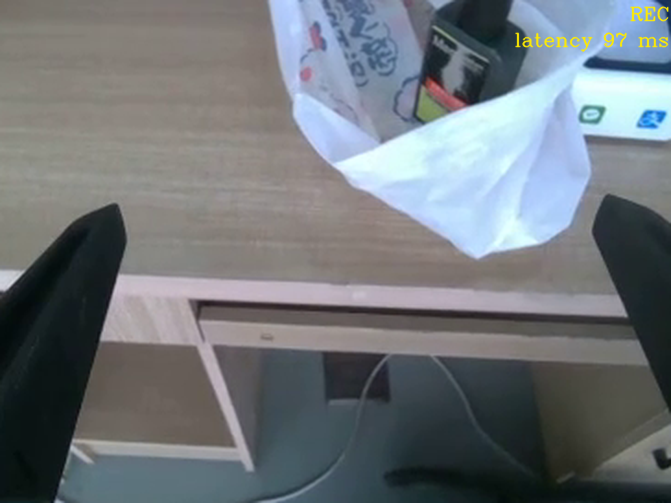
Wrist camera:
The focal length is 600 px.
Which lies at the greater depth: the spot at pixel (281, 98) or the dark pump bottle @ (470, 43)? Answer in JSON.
{"answer": "spot at pixel (281, 98)"}
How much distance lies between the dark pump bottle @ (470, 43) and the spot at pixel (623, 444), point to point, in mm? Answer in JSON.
{"answer_mm": 599}
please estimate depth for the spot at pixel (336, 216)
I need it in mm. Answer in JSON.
{"answer_mm": 424}
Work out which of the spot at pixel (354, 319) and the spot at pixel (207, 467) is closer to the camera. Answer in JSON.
{"answer": "spot at pixel (354, 319)"}
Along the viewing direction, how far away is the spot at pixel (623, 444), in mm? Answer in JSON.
{"answer_mm": 781}
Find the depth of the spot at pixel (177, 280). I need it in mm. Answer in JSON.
{"answer_mm": 392}
